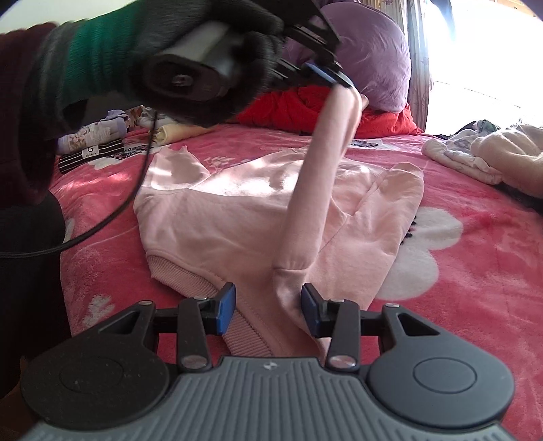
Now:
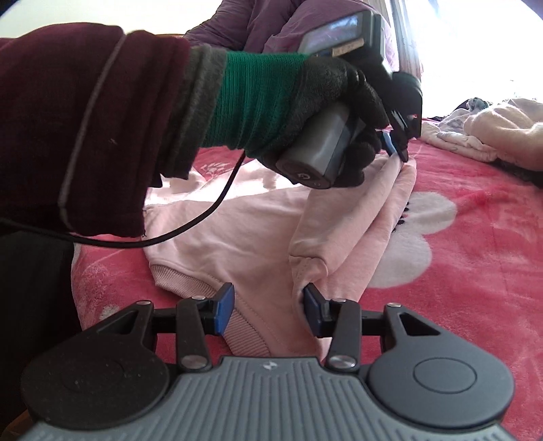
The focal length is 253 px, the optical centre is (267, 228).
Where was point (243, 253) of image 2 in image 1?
[247, 252]
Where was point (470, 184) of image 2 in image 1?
[475, 204]
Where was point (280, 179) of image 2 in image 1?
[288, 179]
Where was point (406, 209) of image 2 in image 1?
[413, 223]
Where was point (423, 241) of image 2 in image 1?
[429, 256]
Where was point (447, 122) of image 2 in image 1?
[454, 141]
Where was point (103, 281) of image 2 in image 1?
[94, 267]
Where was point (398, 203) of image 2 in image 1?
[407, 215]
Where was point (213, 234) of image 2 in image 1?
[216, 229]
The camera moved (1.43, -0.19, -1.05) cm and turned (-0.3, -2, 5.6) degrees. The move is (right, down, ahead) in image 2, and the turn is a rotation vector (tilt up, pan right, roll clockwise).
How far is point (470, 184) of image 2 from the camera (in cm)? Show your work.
In image 1: (475, 204)
Lens distortion: too large to triangulate
Depth by eye: about 27.4 cm
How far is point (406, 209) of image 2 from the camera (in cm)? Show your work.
In image 1: (413, 223)
Lens distortion: too large to triangulate
Depth by eye: about 25.5 cm
